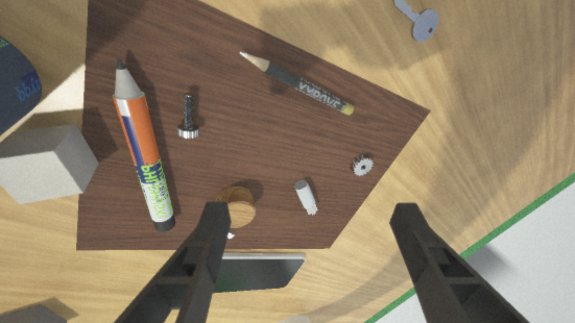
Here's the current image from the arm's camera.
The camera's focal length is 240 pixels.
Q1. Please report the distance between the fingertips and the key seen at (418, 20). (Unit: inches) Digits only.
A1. 6.9

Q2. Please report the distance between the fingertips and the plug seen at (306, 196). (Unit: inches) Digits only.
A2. 5.2

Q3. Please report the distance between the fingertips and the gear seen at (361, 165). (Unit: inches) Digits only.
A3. 6.0

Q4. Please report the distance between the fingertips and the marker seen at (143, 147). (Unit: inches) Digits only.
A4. 4.9

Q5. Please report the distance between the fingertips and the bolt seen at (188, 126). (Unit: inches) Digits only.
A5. 4.3

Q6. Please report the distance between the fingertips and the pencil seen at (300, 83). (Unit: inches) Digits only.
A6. 4.1

